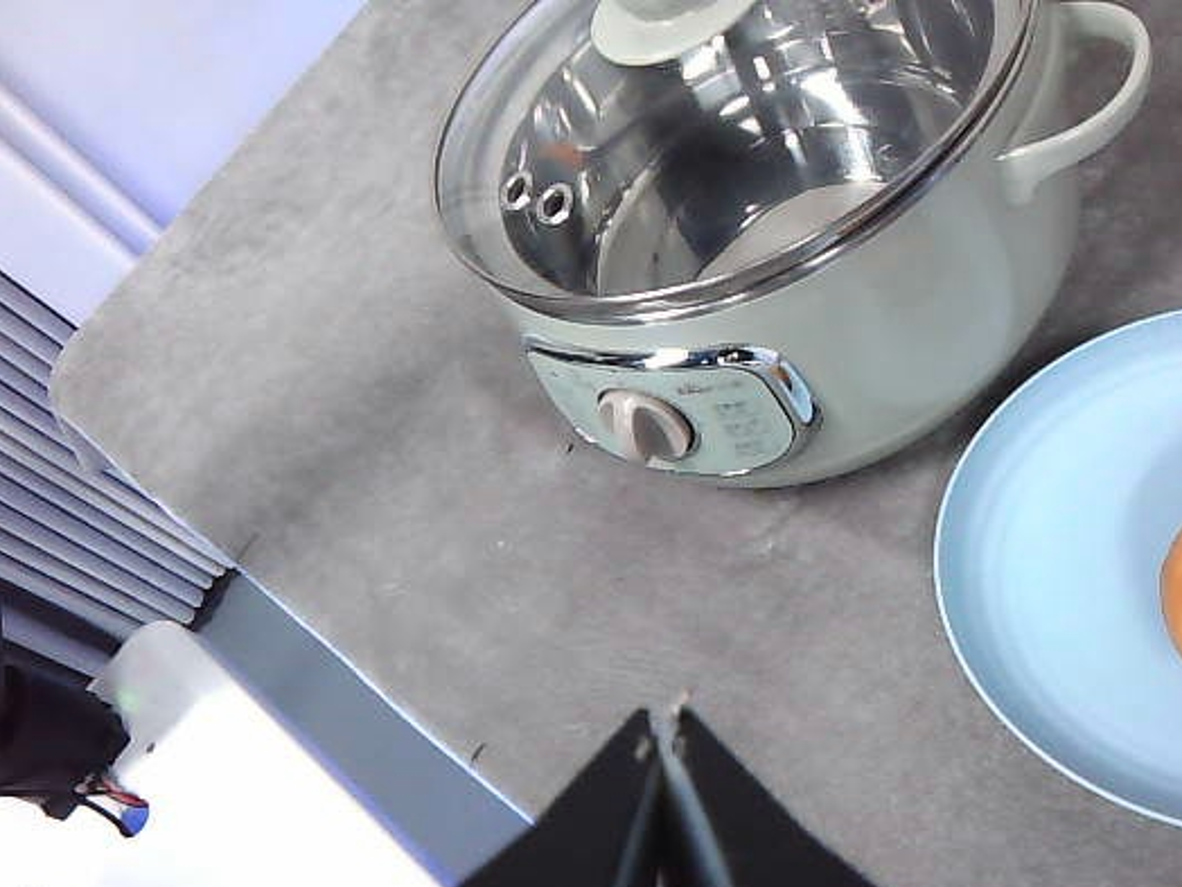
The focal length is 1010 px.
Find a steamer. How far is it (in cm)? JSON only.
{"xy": [783, 296], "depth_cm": 33.9}
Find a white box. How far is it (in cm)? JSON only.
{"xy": [170, 838], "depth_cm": 51.1}
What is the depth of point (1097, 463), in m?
0.396
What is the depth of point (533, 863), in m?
0.090
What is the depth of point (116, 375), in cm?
72.5
